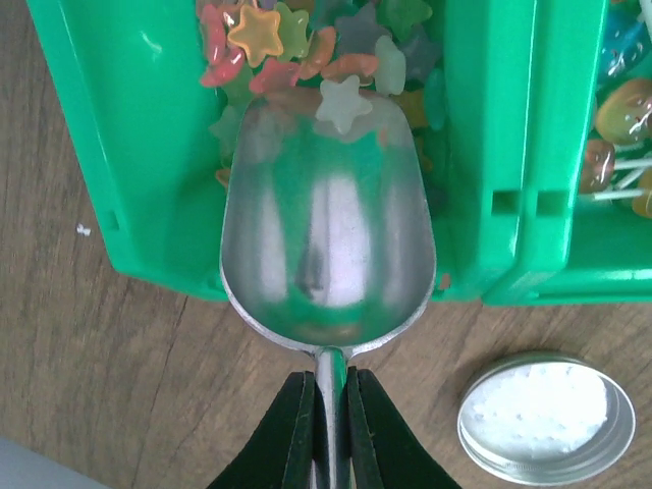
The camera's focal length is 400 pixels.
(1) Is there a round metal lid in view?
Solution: yes
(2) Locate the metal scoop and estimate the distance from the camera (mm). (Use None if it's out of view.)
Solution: x=326, y=234, 113 mm
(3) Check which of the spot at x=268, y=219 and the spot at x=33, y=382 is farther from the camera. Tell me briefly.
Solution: Farther: the spot at x=33, y=382
